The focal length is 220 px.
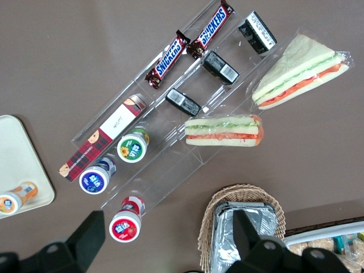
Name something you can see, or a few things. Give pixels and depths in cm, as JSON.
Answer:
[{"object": "cream tray", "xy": [17, 159], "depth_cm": 59.5}, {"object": "red-lidded cup", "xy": [126, 219], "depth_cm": 39.0}]

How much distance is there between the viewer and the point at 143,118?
0.58 metres

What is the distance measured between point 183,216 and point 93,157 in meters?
0.32

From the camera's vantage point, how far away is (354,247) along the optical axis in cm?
61.7

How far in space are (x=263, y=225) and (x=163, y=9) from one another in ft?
1.97

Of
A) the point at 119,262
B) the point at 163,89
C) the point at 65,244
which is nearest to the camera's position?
the point at 65,244

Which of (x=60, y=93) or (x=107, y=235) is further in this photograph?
(x=107, y=235)

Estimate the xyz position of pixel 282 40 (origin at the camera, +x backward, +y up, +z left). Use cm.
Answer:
(-54.6, 24.2, -24.6)

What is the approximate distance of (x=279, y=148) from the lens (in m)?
0.60

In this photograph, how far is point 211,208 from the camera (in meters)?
0.59

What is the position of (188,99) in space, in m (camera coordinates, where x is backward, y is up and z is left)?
(-0.436, 0.074, -0.007)

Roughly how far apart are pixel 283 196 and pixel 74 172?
56.5cm

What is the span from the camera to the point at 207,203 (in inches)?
25.04

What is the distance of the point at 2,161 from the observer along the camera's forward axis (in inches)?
23.43

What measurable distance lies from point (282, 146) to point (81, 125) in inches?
21.45

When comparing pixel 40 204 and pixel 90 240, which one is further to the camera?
pixel 40 204

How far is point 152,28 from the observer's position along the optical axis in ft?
1.75

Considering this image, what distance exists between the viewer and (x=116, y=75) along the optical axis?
55.6cm
